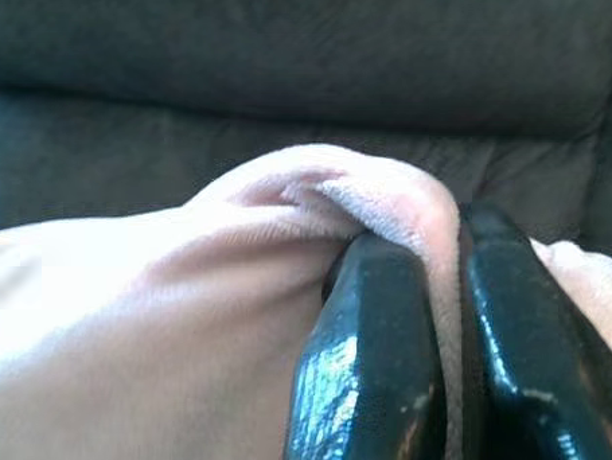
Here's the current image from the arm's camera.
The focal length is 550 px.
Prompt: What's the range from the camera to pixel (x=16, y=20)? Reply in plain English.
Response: Measured from the camera, pixel (x=16, y=20) is 19.6 inches away.

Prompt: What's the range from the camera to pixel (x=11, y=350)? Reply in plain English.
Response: Measured from the camera, pixel (x=11, y=350) is 3.7 inches away.

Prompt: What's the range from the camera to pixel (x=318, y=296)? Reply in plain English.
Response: Measured from the camera, pixel (x=318, y=296) is 3.7 inches away.

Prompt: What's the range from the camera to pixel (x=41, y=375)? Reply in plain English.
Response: Measured from the camera, pixel (x=41, y=375) is 3.5 inches away.

